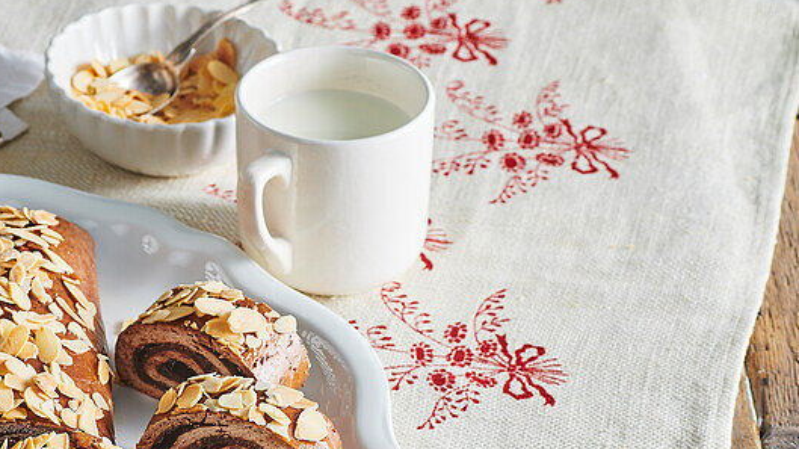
the metal spoon at (180,55) distance from the white ceramic mug at (334,177) ... 6.9 inches
the white fluted bowl at (126,43) distance from the rolled cake log at (8,336) ... 11.0 inches
pixel (749,333) distance from pixel (299,342) ... 9.0 inches
pixel (432,43) distance from pixel (609,306) ... 9.6 inches
camera range to the rolled cake log at (8,336) ... 41.0 inches
the metal spoon distance to camera ... 49.1 inches
the white fluted bowl at (126,43) depth estimate ... 49.9 inches
camera range to the white ceramic mug ... 43.6 inches
